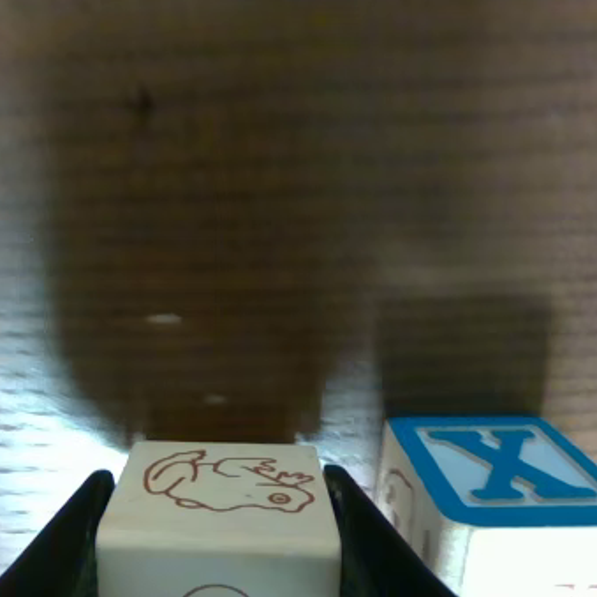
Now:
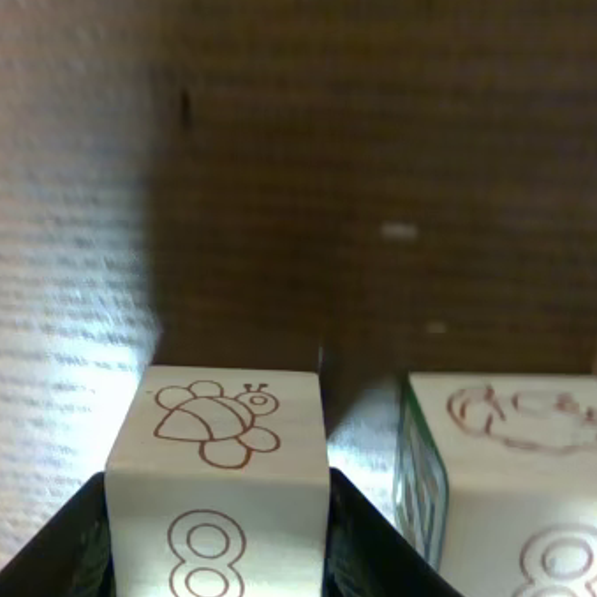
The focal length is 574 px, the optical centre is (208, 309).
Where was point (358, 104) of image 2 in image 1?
[104, 216]
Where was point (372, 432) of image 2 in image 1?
hidden
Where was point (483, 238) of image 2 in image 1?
[236, 317]
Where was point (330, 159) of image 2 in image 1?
[90, 264]
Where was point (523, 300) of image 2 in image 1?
[282, 366]
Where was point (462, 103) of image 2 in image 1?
[191, 207]
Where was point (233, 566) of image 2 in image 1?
out of view
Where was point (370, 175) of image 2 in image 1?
[127, 274]
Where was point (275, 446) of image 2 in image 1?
moved
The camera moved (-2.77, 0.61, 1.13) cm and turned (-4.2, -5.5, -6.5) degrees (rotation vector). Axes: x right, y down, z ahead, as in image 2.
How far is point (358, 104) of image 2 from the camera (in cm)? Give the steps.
Same point in image 1: (104, 216)
Lens distortion: small
Corrected for the turn = (104, 216) rotated by (4.2, 5.5, 6.5) degrees = (172, 165)
Shift in x = 172 - 358 = -186 px
Pixels from centre = 172 - 208 = -36 px
Depth = (focal length · move right - pixels from centre · move ahead) / shift = (574 · (-2.77) - (-36) · 1.13) / (-186) = (-1589.98 - (-40.68)) / (-186) = -1549.3 / (-186) = 8.3 cm
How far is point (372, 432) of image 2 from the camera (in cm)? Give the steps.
Same point in image 1: hidden, so can't triangulate
Estimated depth ≈ 10.2 cm
